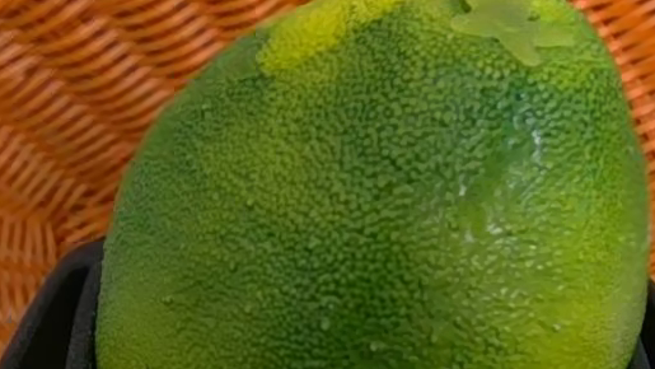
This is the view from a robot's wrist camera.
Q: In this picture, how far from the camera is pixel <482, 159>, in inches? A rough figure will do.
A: Maybe 3 inches.
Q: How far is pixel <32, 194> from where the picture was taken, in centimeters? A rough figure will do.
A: It's roughly 27 centimeters from the lens.
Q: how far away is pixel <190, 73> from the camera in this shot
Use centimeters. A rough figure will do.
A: About 27 centimeters from the camera.
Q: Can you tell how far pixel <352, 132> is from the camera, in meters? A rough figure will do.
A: Around 0.08 meters.
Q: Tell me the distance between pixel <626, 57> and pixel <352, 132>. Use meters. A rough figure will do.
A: That's roughly 0.22 meters.
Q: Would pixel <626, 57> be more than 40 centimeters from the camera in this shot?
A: No
